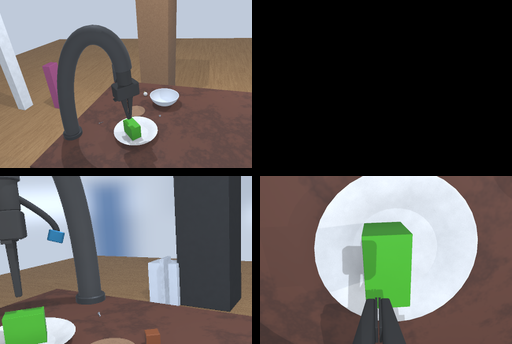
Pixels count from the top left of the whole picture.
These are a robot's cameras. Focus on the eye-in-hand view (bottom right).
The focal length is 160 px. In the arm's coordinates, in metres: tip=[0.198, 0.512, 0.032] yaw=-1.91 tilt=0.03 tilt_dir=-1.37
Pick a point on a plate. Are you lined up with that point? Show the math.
Plate: at (421, 214)
Spot straight below the gripper: (376, 281)
Offset right in the picture ≈ 0.061 m
Offset up in the picture ≈ 0.055 m
Picture right, in the arm's axes = (cos(yaw), sin(yaw)) = (cos(-1.91), sin(-1.91)) = (-0.333, -0.943)
Picture up, in the arm's axes = (-sin(yaw), cos(yaw)) = (0.943, -0.333)
Move = offset right × picture right + offset up × picture up = 0.061 × (-0.333, -0.943) + 0.055 × (0.943, -0.333) = (0.032, -0.076) m
Goal = tip + move = (0.198, 0.512) + (0.032, -0.076) = (0.230, 0.436) m
Length of the move = √(0.032² + (-0.076)²) = 0.082 m
Lined up (within 0.02 m)? 0.082 ≥ 0.02, so no
